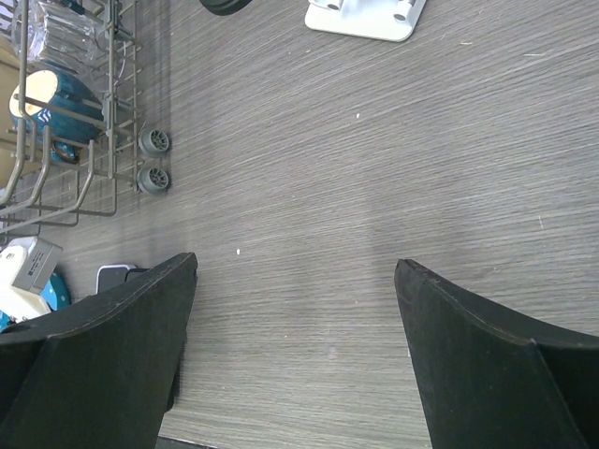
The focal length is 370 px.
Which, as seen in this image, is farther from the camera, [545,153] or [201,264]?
[201,264]

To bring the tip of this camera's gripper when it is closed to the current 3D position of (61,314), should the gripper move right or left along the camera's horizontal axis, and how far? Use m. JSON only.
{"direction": "left", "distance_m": 0.053}

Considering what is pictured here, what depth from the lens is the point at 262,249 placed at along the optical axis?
0.351m

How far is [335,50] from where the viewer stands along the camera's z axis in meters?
0.331

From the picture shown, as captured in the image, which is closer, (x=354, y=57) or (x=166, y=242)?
(x=354, y=57)

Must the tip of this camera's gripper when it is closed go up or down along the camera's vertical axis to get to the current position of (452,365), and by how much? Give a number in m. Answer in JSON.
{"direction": "down", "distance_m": 0.019}

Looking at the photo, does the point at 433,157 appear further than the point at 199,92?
No

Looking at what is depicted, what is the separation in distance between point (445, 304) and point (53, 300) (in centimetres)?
57.5

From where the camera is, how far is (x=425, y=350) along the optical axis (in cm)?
11.5

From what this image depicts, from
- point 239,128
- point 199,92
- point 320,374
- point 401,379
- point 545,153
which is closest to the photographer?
point 545,153

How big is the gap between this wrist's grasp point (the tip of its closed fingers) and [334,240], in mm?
166

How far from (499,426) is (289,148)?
0.983 ft

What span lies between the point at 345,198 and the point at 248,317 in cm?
14.8

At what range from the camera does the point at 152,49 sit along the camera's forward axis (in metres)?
0.484

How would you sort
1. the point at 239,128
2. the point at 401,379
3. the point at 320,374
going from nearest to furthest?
the point at 401,379 → the point at 320,374 → the point at 239,128

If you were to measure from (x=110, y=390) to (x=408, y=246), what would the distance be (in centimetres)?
23.2

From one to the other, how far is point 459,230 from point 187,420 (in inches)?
12.93

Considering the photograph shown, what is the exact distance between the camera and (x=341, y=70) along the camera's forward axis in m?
0.326

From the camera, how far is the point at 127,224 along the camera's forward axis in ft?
1.546

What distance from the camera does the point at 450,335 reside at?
96 millimetres

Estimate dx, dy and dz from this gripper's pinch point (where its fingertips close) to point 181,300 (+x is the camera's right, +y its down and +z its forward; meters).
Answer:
(-0.041, 0.010, -0.017)

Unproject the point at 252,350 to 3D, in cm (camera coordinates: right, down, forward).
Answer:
(-4.6, 11.9, 34.5)

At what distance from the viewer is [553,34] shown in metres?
0.242

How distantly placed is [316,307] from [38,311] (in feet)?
0.706

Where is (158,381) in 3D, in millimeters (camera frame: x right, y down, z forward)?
(-44, 48, 112)

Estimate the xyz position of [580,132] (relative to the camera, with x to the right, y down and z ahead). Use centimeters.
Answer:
(17.6, -5.8, 22.8)

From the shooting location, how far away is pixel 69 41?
0.395 metres
